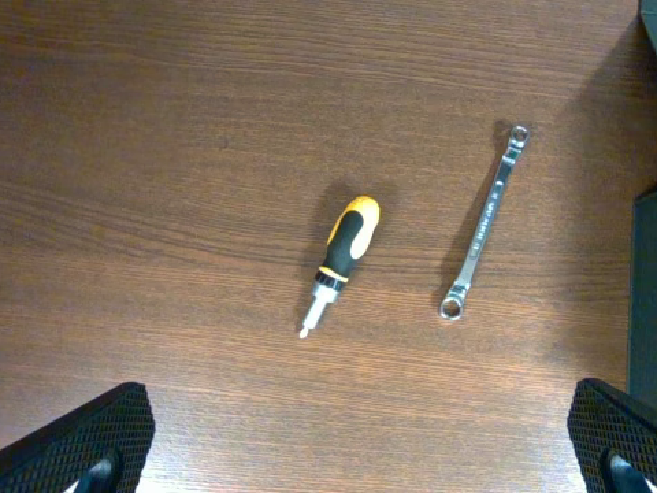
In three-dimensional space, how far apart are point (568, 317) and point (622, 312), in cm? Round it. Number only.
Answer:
4
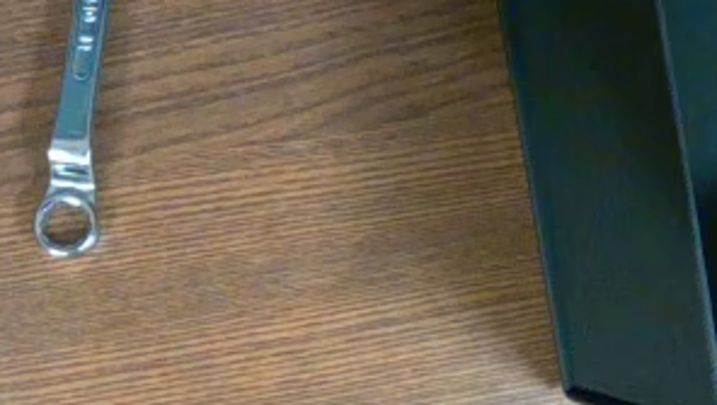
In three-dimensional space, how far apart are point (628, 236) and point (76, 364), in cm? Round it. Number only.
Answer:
16
